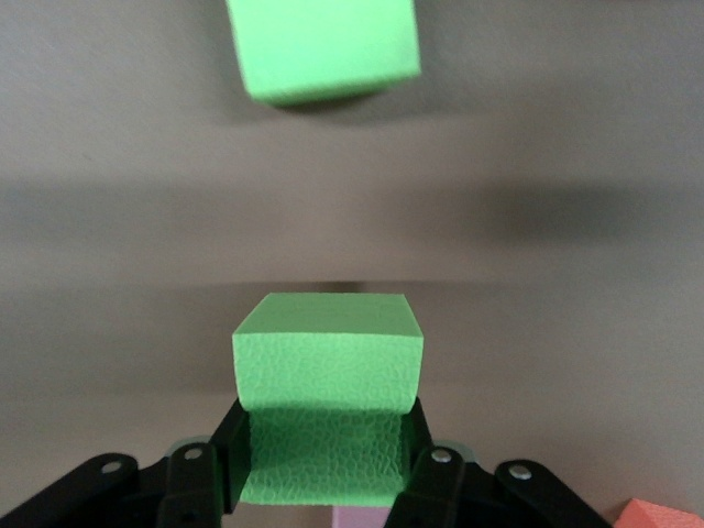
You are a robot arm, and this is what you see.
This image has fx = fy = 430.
Question: Estimate how far from the lens pixel (542, 496) is. Answer in a sentence.
Answer: In this image, the depth of pixel (542, 496) is roughly 3.9 in.

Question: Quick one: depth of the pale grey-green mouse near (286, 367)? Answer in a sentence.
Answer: I don't see any pale grey-green mouse in this image.

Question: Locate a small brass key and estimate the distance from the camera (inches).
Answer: I can't find the small brass key in this picture.

Question: depth from camera for pixel (651, 194)
Tell me briefly.
Answer: The range from the camera to pixel (651, 194) is 9.0 in.

